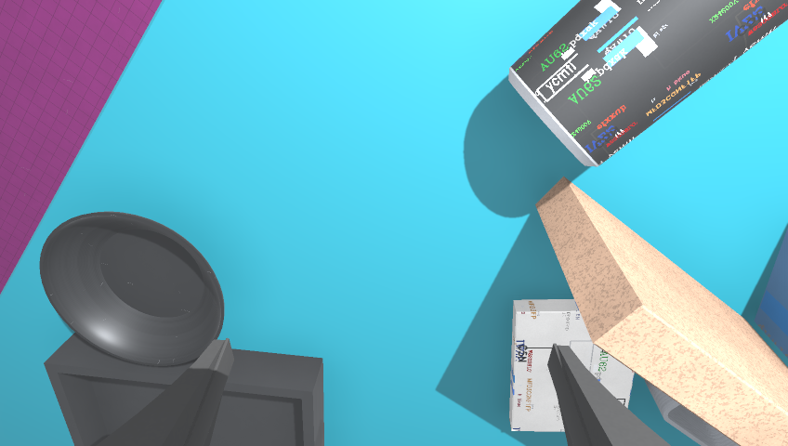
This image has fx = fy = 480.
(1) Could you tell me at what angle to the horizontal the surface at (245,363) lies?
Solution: 90 degrees
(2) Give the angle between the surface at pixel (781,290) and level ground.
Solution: 90 degrees
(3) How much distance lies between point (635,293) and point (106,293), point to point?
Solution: 34.5 cm
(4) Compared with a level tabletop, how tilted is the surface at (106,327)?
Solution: 48 degrees
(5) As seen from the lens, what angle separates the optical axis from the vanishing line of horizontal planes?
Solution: 62 degrees
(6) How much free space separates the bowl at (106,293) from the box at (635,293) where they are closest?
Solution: 20.6 cm
